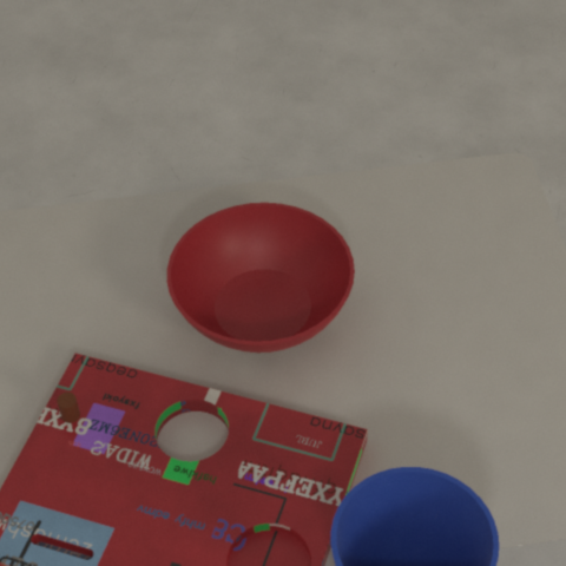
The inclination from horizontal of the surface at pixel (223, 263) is 45°.
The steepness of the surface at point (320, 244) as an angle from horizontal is 62°.
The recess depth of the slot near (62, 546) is 1.0 centimetres.
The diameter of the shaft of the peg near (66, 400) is 1.2 centimetres.
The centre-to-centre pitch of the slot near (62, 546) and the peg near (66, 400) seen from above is 9.5 centimetres.
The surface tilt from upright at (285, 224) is 26°.
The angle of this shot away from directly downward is 40°.
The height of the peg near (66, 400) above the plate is 1.7 centimetres.
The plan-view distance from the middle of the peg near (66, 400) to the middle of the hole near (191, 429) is 8.0 centimetres.
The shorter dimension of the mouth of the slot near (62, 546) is 0.7 centimetres.
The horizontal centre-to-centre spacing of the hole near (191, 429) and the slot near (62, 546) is 11.1 centimetres.
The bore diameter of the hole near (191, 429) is 4.8 centimetres.
